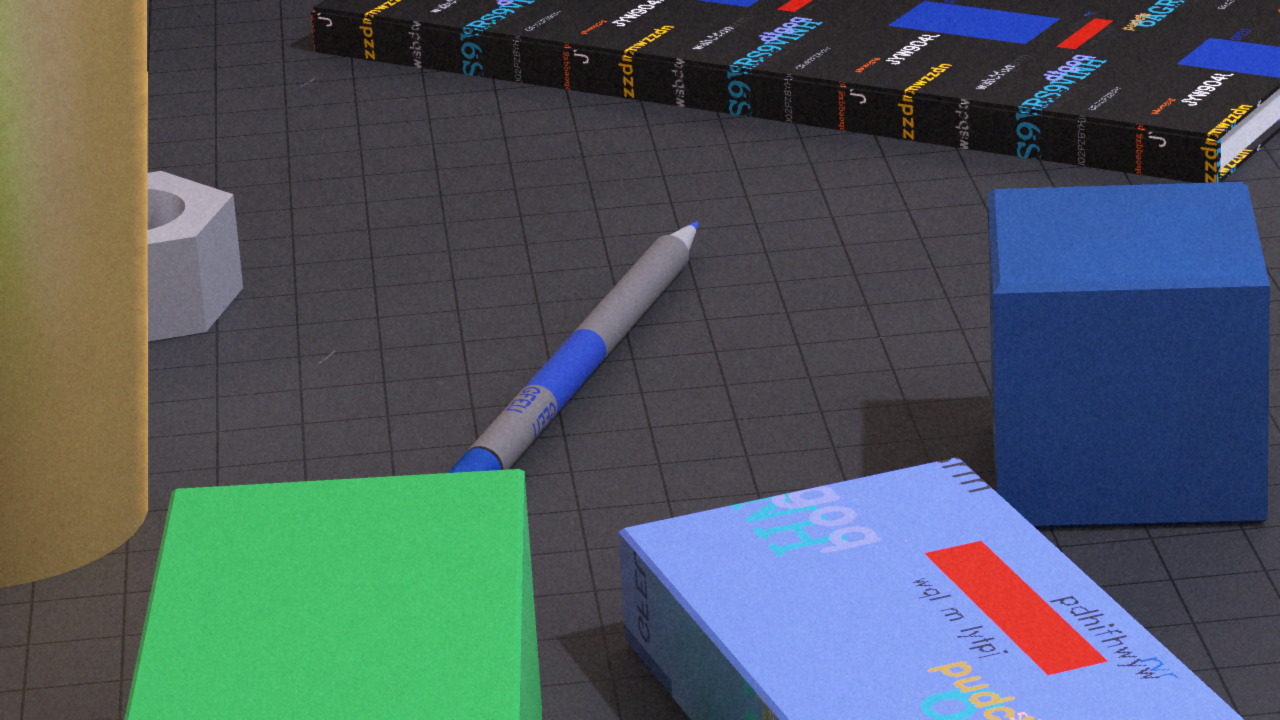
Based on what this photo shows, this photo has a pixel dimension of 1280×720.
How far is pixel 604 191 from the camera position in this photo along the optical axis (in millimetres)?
828

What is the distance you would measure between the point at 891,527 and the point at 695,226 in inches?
6.99

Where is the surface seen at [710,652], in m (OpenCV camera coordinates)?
(0.011, 0.044, 0.600)

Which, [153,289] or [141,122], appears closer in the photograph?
[141,122]

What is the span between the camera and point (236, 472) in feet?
2.331

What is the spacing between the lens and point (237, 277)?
78.6cm

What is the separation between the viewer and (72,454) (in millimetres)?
668

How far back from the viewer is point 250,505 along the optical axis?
59.6 centimetres

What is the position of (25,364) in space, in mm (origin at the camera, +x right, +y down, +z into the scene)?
(-102, 1, 655)

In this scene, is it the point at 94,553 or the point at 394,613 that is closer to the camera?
the point at 394,613

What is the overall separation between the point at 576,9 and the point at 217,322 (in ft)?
0.536

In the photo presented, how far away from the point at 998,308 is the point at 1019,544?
51 millimetres

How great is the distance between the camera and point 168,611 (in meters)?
0.565

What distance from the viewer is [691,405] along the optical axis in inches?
28.59

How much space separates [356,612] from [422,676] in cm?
2.3

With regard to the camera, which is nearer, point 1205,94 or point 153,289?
point 153,289

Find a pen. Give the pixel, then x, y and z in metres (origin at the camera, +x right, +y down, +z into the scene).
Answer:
(579, 356), at (-0.011, -0.001, 0.732)

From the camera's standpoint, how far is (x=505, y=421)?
70.5 cm
